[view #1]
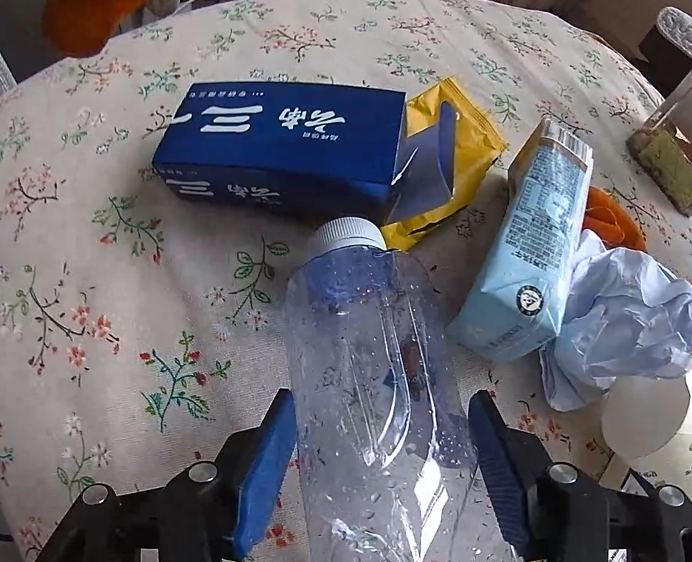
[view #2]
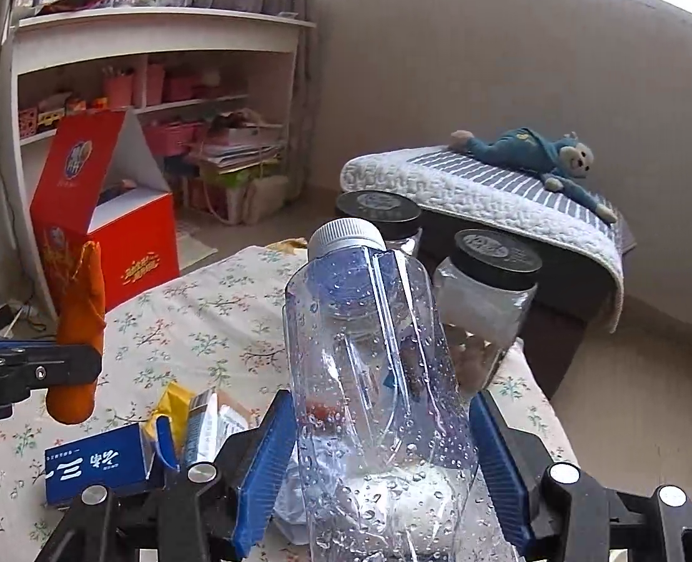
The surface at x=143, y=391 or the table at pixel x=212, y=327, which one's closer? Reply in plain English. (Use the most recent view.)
It's the surface at x=143, y=391.

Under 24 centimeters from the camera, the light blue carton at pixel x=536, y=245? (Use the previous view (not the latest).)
yes

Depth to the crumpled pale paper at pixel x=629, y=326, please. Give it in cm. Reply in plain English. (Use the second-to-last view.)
About 12.5 centimeters.

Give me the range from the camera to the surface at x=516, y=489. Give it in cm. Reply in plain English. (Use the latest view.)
6.5 centimeters or so.

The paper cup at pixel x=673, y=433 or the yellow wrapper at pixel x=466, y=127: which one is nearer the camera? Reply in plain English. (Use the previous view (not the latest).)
the paper cup

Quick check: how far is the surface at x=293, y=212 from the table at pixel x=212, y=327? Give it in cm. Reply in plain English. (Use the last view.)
Straight line: 105.9 centimeters.

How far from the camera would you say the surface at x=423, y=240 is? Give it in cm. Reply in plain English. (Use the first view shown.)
That's 19.0 centimeters.

